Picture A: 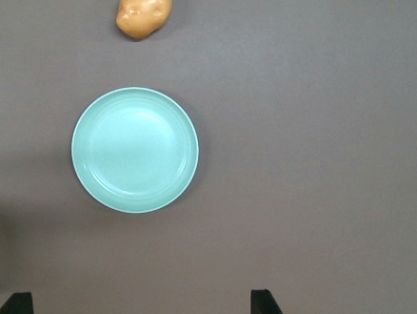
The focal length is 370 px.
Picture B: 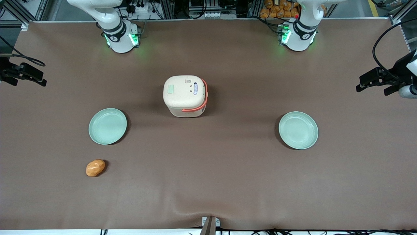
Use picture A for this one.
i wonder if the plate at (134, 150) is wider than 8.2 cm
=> yes
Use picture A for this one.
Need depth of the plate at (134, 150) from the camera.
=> approx. 59.3 cm
